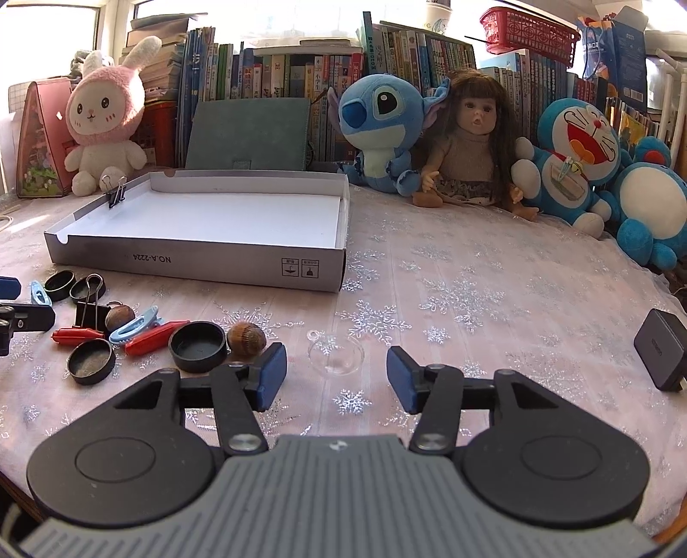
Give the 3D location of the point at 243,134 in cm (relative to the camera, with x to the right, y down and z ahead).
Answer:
(-16.4, -23.8, 49.7)

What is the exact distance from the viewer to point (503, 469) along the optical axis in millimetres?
44

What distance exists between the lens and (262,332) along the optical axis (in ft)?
0.573

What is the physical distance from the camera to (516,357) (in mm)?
185

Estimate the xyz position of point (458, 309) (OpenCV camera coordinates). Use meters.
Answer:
(0.090, 0.027, 0.230)

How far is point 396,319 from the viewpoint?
8.52 inches

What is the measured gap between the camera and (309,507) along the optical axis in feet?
0.131

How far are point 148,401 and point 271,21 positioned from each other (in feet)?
3.012

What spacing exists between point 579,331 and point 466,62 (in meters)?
0.552

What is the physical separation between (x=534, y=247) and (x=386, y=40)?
1.536 ft

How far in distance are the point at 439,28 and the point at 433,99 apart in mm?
316

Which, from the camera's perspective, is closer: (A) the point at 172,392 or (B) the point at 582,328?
(A) the point at 172,392

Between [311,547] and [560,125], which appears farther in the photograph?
[560,125]

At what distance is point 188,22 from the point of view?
17.31 inches

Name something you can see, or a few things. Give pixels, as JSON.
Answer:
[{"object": "clear bulb", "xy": [336, 354]}]

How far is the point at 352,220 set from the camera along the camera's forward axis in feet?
1.195

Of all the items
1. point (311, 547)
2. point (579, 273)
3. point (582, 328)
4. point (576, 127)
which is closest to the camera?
point (311, 547)

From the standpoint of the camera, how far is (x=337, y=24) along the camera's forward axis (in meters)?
0.644
